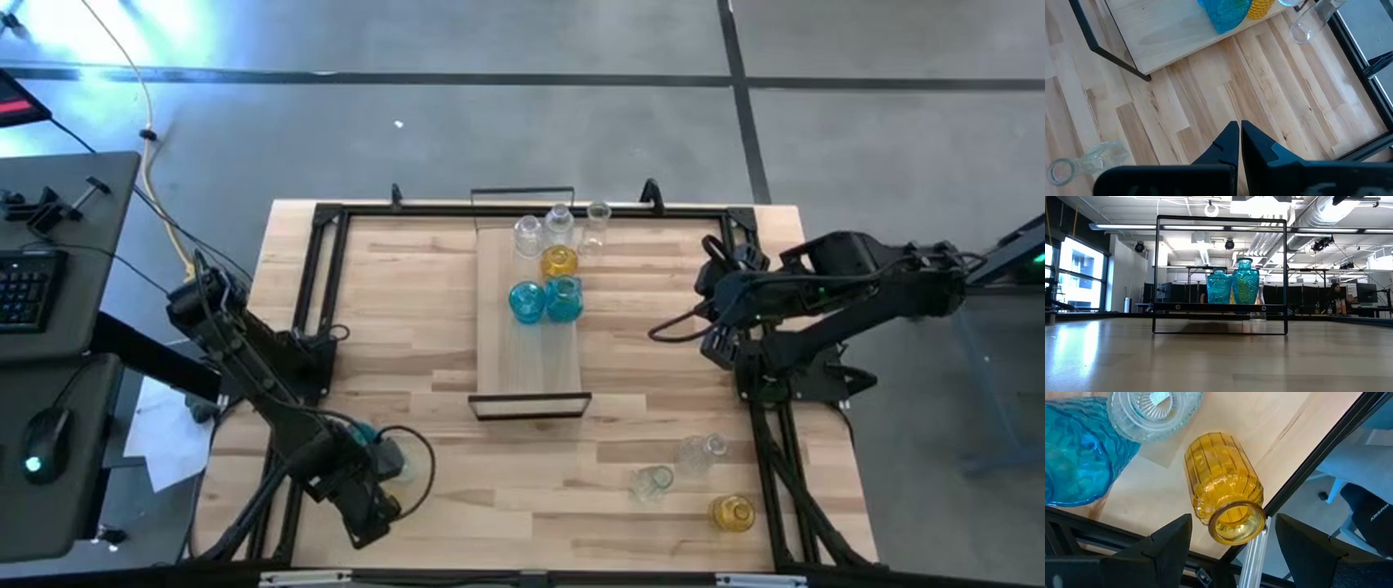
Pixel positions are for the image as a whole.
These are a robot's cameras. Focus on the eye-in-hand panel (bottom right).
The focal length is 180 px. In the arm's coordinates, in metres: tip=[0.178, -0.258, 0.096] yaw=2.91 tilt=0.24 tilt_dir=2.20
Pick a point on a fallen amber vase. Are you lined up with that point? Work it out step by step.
Fallen amber vase: pixel (1221, 493)
Where the gripper would land: (1233, 515)
Offset right in the image ≈ -0.006 m
Offset up in the image ≈ 0.014 m
Image right, in the arm's axes = (cos(yaw), sin(yaw)) = (cos(2.91), sin(2.91)) = (-0.973, 0.230)
Image up, in the arm's axes = (-sin(yaw), cos(yaw)) = (-0.230, -0.973)
Move = offset right × image right + offset up × image up = -0.006 × (-0.973, 0.230) + 0.014 × (-0.230, -0.973) = (0.003, -0.015) m
Goal = tip + move = (0.178, -0.258) + (0.003, -0.015) = (0.181, -0.273) m
Length of the move = √(0.003² + (-0.015)²) = 0.015 m
Lined up (within 0.02 m)? 0.015 < 0.02, so yes
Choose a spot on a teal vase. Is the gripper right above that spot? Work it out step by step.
Teal vase: pixel (1075, 457)
Where the gripper would land: (1233, 515)
Offset right in the image ≈ -0.088 m
Offset up in the image ≈ 0.041 m
Image right, in the arm's axes = (cos(yaw), sin(yaw)) = (cos(2.91), sin(2.91)) = (-0.973, 0.230)
Image up, in the arm's axes = (-sin(yaw), cos(yaw)) = (-0.230, -0.973)
Move = offset right × image right + offset up × image up = -0.088 × (-0.973, 0.230) + 0.041 × (-0.230, -0.973) = (0.076, -0.060) m
Goal = tip + move = (0.178, -0.258) + (0.076, -0.060) = (0.254, -0.318) m
Length of the move = √(0.076² + (-0.060)²) = 0.097 m
Lined up (within 0.02 m)? 0.097 ≥ 0.02, so no
